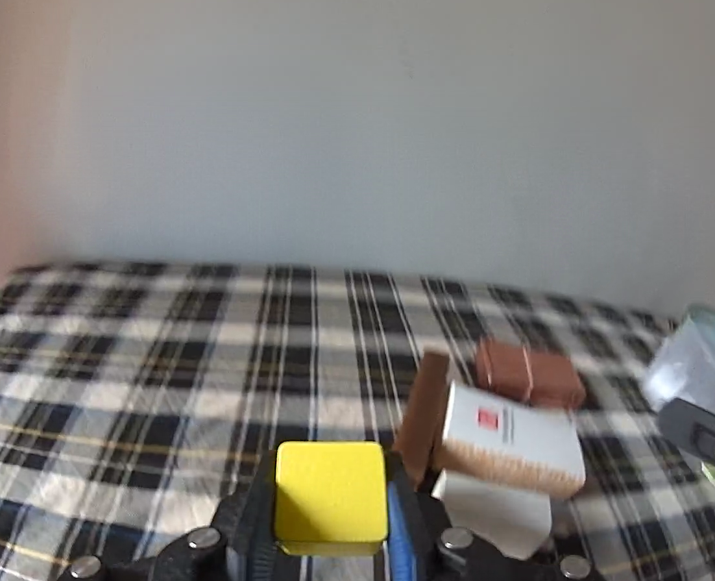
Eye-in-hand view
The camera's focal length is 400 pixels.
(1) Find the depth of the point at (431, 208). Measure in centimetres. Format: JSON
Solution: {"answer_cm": 36.1}
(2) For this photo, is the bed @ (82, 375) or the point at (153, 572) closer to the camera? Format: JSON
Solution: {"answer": "point at (153, 572)"}
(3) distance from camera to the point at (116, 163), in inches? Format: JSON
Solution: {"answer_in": 12.3}
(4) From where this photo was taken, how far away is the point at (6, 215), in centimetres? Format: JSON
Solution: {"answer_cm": 30.7}
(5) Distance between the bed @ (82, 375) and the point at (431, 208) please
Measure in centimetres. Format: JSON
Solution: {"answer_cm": 31.3}
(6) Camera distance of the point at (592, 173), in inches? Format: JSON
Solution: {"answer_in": 13.9}
